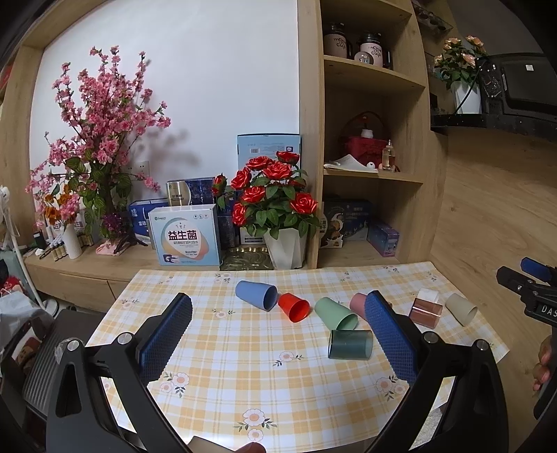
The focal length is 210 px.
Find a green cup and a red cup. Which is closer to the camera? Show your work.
Green cup: pixel (335, 315), depth ≈ 46.4 cm
Red cup: pixel (296, 308), depth ≈ 54.6 cm
Depths: 46.4 < 54.6
Closer: green cup
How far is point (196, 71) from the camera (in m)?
0.774
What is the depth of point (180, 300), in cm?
9.7
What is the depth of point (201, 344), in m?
0.439
